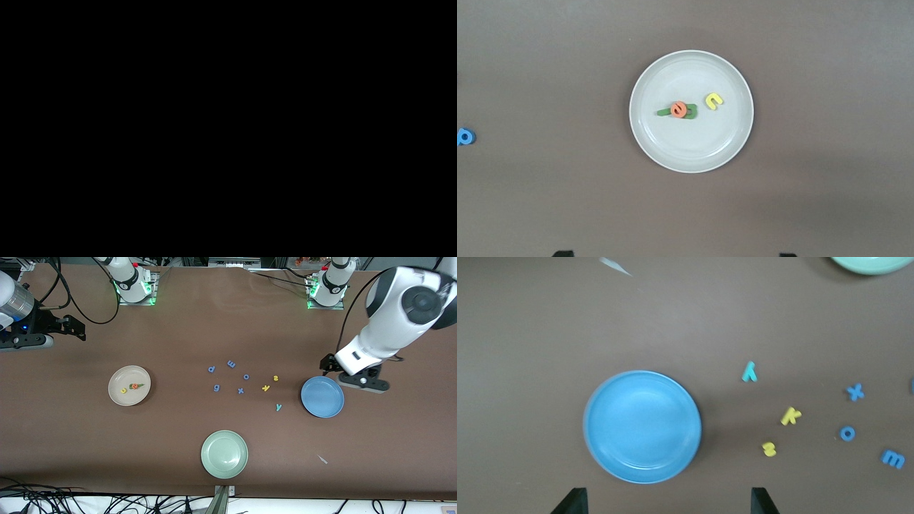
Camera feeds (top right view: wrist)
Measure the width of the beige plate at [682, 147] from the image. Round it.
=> 20 cm.
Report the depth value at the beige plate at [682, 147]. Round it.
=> 58 cm.
